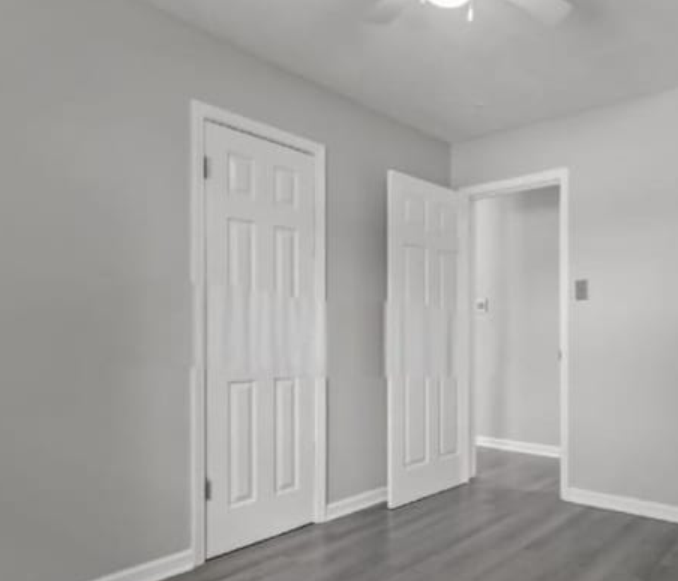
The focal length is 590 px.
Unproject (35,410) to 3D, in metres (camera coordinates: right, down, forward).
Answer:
(-1.14, 0.45, 2.19)

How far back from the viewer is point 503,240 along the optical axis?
5695 mm

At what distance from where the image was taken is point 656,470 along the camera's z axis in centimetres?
344

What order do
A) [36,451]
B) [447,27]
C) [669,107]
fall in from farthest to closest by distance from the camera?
[669,107] → [447,27] → [36,451]

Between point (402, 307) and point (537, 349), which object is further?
point (537, 349)

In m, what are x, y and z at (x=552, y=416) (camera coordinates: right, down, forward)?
(1.91, 1.13, 5.22)

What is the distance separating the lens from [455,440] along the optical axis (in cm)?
416

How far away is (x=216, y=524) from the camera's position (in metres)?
2.77

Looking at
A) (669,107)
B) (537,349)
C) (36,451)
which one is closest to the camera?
(36,451)

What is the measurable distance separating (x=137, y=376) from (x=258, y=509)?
99cm

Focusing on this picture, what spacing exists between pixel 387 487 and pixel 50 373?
7.28 ft

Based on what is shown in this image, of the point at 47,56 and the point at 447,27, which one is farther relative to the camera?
the point at 447,27

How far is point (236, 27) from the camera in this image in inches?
113

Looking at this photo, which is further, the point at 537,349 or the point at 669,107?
the point at 537,349

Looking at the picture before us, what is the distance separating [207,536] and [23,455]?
975 mm

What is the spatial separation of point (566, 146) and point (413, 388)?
1.88m

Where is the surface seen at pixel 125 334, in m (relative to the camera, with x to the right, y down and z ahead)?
(-0.90, 0.19, 2.48)

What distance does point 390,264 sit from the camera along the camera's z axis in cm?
372

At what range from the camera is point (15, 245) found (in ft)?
7.20

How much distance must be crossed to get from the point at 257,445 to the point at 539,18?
2.25 metres

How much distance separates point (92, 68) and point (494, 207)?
13.5 feet

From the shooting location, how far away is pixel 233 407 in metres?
2.89

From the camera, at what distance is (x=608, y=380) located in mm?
3656
